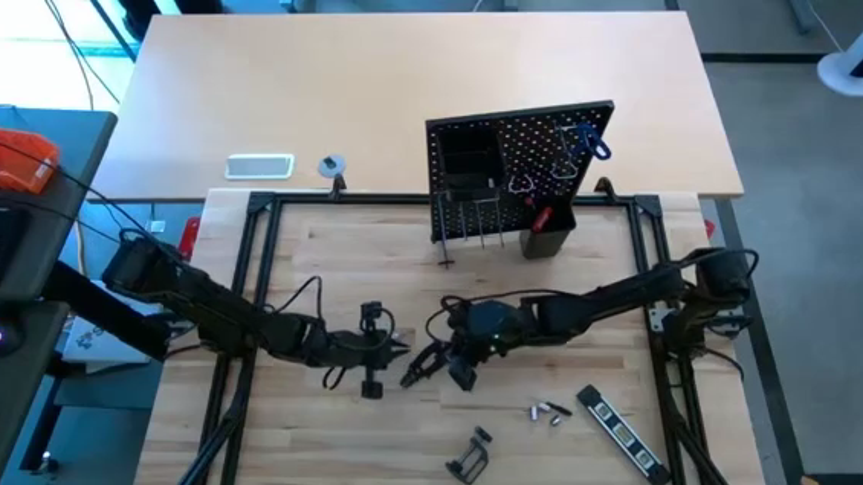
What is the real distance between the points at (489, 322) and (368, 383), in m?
0.285
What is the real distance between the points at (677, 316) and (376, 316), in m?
0.554
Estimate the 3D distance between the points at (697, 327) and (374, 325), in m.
0.575
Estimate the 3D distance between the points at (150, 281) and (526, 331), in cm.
56.5
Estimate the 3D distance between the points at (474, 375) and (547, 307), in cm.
17.1
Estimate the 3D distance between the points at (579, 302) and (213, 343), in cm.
66.6
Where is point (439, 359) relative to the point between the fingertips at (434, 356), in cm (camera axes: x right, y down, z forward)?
0.9, 0.3, -1.4
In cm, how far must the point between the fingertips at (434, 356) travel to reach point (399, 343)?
7.7
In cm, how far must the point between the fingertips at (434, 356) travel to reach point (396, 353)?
7.7
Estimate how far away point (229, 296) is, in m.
0.738
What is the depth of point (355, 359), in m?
0.795
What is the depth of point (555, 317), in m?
0.769
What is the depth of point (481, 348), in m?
0.842
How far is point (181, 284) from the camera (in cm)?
68.9
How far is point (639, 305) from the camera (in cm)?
71.5
